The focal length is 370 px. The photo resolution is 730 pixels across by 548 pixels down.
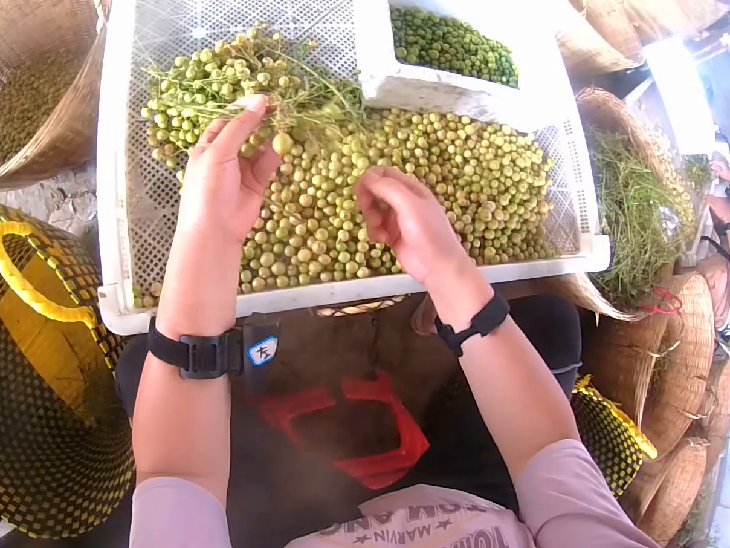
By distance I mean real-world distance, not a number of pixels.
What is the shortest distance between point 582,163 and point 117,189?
2.557ft

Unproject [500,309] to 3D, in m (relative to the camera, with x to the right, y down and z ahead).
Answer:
(0.129, 0.031, 0.337)

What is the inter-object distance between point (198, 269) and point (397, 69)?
13.58 inches

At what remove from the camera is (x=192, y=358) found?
10.37 inches

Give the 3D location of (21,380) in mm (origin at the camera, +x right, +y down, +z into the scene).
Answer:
(-905, 265, 640)

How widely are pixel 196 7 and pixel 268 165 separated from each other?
1.377 feet

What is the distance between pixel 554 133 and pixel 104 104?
76.5 cm

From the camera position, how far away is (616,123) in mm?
926

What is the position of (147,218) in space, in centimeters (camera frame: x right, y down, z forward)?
(-28.2, -7.9, 42.4)

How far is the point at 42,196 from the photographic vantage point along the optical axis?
0.75 meters

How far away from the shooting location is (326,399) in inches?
31.26

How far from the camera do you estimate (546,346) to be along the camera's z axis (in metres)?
0.50

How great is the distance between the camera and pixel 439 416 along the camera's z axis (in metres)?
0.98

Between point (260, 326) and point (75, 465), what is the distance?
0.77 meters

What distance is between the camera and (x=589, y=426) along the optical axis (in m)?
1.04

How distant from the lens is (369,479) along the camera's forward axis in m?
0.49

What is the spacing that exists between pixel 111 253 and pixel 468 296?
40.6 centimetres

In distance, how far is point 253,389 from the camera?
921 mm
